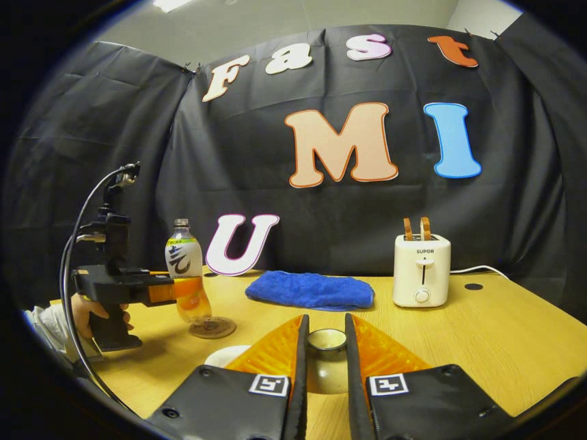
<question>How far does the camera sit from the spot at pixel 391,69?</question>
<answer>0.615 m</answer>
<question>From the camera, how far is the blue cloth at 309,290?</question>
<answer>0.532 m</answer>
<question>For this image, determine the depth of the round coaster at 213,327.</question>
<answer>0.378 m</answer>
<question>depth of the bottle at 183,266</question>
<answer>0.321 m</answer>
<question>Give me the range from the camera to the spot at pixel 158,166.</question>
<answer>1.095 m</answer>
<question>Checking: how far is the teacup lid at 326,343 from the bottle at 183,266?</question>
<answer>0.289 m</answer>
